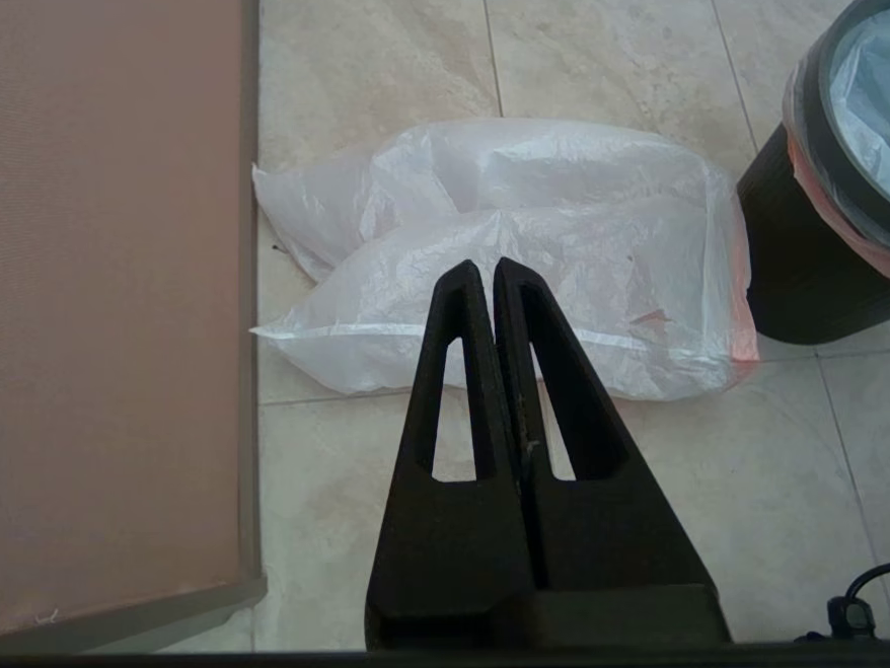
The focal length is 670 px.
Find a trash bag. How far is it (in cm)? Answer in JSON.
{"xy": [588, 200], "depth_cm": 68.2}
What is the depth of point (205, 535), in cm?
54.4
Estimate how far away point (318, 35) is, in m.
0.893
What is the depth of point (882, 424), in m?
0.701
